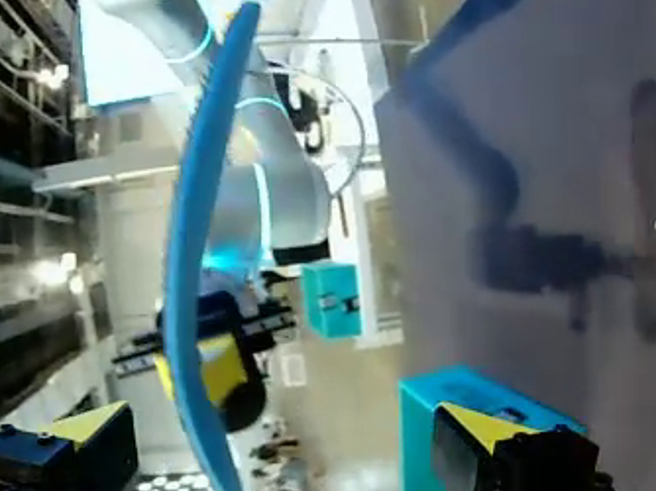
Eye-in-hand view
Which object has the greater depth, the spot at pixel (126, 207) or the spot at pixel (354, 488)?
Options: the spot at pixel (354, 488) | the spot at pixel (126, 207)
the spot at pixel (126, 207)

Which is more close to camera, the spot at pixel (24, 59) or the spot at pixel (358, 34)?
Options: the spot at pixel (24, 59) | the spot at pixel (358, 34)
the spot at pixel (358, 34)

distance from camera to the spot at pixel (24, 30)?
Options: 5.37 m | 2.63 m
5.37 m

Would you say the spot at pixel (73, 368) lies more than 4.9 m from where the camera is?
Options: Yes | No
Yes

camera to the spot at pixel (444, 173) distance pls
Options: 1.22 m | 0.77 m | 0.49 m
0.77 m

